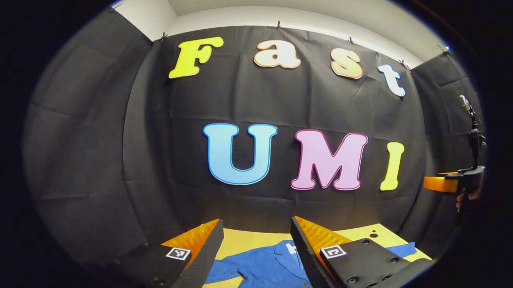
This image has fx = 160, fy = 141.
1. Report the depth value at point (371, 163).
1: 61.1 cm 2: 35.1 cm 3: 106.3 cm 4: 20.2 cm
1
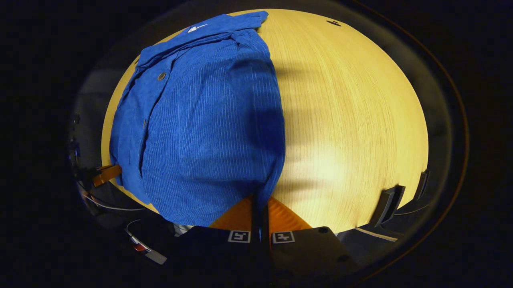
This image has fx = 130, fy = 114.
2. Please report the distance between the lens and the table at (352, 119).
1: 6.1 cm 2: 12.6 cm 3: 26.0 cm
2
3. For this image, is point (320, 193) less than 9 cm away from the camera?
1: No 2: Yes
1
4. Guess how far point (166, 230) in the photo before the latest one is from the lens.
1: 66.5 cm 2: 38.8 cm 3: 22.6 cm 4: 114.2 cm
1
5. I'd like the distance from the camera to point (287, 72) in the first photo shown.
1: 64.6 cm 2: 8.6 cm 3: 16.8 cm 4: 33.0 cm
1
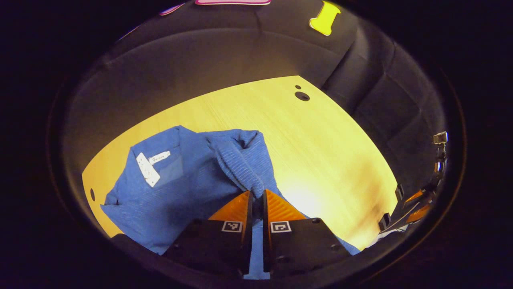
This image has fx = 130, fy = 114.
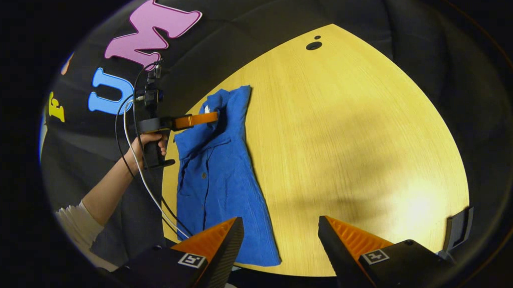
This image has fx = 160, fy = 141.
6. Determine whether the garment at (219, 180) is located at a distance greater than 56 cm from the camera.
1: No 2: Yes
1
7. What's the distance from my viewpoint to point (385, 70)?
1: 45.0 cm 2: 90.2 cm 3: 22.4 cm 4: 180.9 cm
3
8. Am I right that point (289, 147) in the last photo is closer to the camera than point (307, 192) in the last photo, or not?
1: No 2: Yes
1
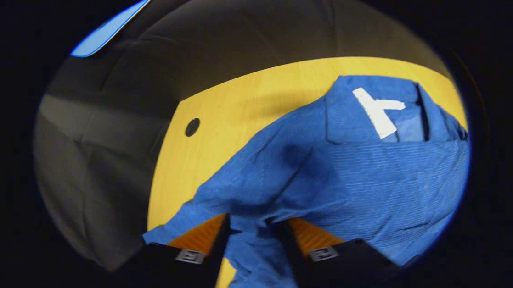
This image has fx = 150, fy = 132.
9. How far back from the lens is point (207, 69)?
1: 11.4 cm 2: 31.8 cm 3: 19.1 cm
2
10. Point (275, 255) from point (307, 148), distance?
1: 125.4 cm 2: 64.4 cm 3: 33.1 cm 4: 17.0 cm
4
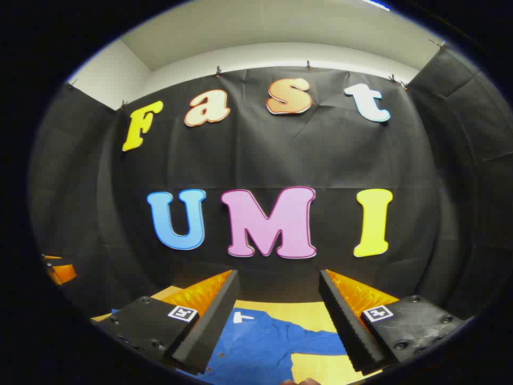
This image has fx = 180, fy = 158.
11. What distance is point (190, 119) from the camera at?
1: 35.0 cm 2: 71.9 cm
2
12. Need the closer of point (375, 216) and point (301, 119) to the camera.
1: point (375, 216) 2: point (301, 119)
1
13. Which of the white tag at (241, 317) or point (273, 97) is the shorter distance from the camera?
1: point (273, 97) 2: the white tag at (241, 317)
2
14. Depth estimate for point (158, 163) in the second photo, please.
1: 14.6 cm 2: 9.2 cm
1
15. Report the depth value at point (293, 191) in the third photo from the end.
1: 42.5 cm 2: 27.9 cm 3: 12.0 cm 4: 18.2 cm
2
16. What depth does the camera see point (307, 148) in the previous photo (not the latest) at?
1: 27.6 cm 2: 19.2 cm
2
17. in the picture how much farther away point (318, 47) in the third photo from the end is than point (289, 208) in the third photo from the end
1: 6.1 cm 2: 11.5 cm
2
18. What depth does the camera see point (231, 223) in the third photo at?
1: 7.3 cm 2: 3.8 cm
1
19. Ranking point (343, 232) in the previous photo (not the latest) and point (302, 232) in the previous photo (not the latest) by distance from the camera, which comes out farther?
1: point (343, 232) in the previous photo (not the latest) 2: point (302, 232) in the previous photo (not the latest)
1
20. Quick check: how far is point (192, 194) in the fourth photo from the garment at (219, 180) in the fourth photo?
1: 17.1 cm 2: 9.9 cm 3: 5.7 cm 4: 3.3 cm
1
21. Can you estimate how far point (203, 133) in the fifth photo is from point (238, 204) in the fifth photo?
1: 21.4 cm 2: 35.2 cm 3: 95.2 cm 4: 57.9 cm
1
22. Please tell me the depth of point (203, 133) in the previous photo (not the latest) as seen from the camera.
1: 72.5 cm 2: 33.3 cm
2
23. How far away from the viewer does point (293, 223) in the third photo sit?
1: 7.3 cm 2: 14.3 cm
1
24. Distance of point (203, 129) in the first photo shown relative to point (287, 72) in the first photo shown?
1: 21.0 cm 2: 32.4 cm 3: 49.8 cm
3
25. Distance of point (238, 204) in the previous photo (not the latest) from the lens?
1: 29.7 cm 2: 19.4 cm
2
